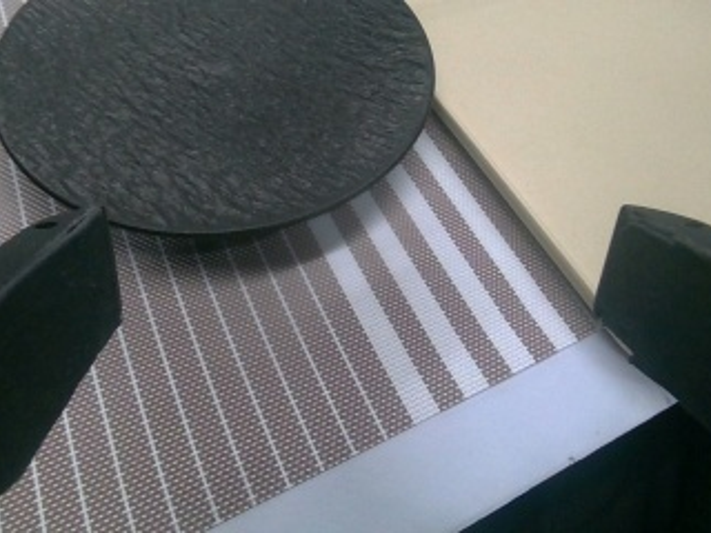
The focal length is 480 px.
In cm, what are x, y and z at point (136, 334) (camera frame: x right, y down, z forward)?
(-8.5, 2.6, 18.2)

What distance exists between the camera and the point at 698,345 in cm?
7.5

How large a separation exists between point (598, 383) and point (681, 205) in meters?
0.106

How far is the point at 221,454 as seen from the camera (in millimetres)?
165

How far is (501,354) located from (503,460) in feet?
0.133

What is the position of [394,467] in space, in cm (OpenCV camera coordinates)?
(1.4, 7.1, 17.1)

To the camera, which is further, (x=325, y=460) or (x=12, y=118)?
(x=12, y=118)

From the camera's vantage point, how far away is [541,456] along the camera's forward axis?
180 millimetres

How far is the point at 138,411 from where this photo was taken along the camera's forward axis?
168 mm

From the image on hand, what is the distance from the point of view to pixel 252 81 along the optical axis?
24.1 centimetres

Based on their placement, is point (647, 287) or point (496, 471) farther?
point (496, 471)

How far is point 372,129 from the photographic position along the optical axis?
0.222 m

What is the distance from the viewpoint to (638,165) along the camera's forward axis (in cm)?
25.0

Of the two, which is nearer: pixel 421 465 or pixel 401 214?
pixel 421 465

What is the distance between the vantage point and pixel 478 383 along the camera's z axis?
190mm

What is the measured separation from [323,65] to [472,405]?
179mm

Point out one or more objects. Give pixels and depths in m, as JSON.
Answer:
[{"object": "plate", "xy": [214, 105], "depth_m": 0.230}, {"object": "placemat", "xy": [301, 334], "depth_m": 0.190}]

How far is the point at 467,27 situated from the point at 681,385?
266 millimetres
